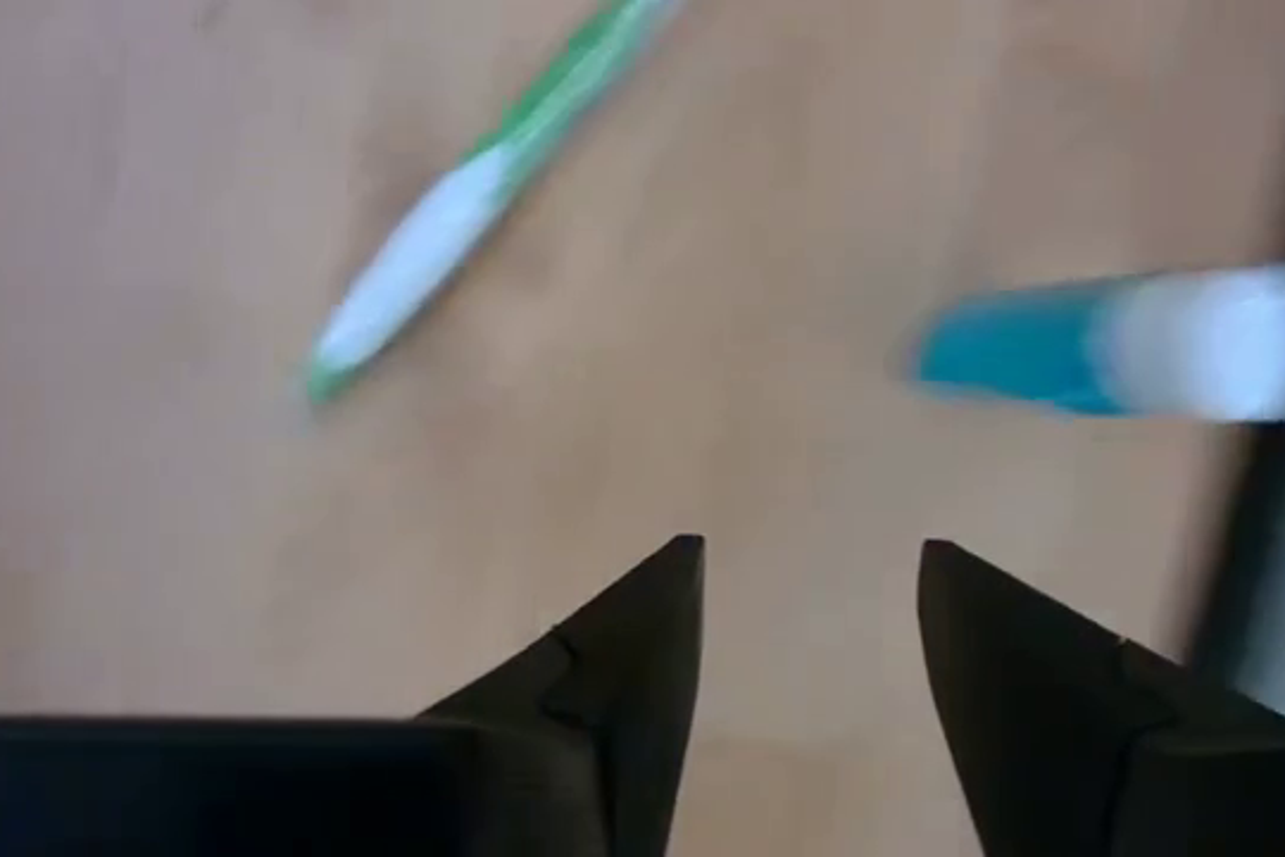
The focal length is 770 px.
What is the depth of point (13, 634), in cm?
16.8
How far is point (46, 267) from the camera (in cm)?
16.2
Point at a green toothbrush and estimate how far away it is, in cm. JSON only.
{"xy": [427, 248], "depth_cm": 16.5}
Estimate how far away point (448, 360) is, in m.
0.177
